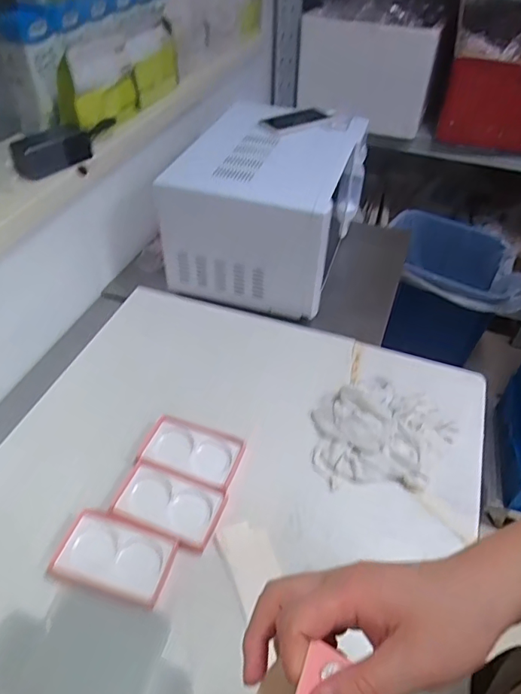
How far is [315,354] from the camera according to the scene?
896 mm

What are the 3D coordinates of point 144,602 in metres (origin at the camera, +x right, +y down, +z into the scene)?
(-0.142, 0.311, 0.585)

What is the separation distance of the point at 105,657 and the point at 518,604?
46.8cm

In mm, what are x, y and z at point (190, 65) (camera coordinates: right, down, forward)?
(-165, -660, 1124)

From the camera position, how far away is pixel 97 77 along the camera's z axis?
2.858 feet

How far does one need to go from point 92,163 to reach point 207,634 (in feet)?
2.49

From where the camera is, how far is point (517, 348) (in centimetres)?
187.8

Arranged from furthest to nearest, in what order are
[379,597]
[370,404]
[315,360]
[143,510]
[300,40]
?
1. [300,40]
2. [315,360]
3. [370,404]
4. [143,510]
5. [379,597]

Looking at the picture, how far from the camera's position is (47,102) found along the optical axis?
851mm

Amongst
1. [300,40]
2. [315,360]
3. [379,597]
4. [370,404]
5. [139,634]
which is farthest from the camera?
[300,40]

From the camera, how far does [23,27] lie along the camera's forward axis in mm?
800

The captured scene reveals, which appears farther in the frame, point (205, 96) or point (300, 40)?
point (300, 40)

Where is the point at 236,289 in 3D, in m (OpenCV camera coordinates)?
(-0.047, -0.115, 0.958)

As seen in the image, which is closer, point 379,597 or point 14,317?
point 379,597

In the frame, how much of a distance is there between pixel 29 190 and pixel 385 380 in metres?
0.68

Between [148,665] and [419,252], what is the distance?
130.5 centimetres

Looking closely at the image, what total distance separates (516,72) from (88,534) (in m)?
1.38

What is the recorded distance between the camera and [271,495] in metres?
0.69

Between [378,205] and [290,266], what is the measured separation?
3.832ft

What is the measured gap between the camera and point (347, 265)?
1.36 meters

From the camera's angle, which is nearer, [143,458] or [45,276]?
[143,458]

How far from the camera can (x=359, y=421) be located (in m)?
0.75

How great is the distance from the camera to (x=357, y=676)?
253mm
